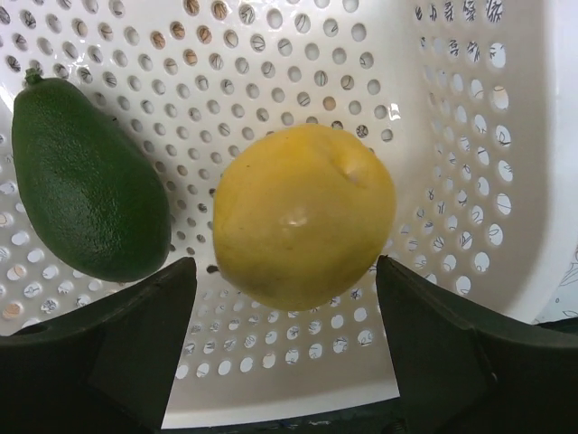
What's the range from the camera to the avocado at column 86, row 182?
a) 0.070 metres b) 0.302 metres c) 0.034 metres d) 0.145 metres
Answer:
d
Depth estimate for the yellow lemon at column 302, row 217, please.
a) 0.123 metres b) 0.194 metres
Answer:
a
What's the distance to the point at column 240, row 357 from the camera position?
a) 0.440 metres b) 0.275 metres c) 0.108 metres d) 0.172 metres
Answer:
d
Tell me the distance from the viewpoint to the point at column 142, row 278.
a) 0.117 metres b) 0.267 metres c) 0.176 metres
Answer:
c
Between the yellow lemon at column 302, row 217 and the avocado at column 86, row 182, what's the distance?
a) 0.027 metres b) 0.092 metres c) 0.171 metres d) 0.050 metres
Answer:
b
